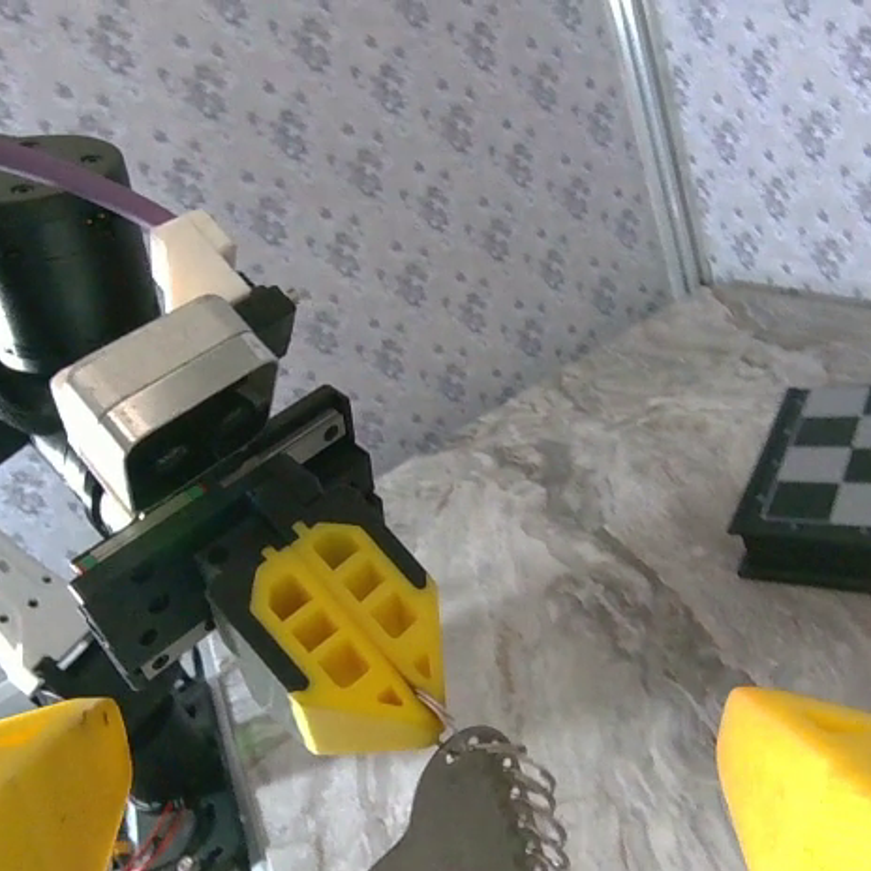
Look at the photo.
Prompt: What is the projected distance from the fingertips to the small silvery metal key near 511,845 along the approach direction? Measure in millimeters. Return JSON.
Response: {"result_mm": 53}

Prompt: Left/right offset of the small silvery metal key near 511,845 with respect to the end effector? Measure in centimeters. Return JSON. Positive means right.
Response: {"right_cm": 2.3}

